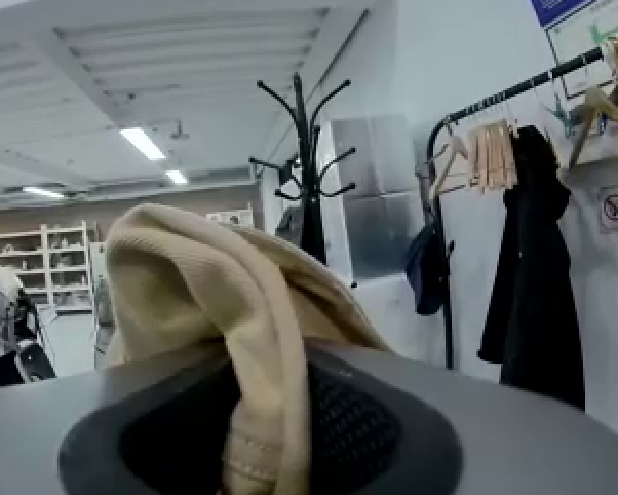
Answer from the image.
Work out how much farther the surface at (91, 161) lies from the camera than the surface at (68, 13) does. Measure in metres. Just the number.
3.07
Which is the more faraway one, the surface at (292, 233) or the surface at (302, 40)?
surface at (302, 40)
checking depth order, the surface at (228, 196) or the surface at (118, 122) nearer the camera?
surface at (118, 122)
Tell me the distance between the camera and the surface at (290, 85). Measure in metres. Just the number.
2.74
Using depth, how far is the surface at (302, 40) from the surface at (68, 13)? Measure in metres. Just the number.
1.59
